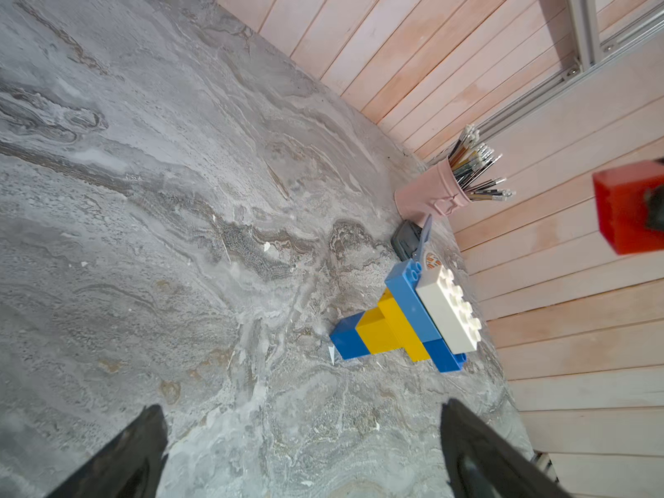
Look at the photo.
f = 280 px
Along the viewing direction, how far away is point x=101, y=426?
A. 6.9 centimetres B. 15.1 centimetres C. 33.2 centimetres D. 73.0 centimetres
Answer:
B. 15.1 centimetres
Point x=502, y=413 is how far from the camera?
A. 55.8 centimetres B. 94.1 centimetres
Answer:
A. 55.8 centimetres
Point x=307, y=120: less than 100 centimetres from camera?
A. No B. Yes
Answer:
B. Yes
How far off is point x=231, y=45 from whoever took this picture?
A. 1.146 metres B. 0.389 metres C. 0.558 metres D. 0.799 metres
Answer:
B. 0.389 metres
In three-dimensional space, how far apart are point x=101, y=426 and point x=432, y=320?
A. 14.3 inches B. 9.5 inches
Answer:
B. 9.5 inches
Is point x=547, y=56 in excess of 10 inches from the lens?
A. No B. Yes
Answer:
B. Yes
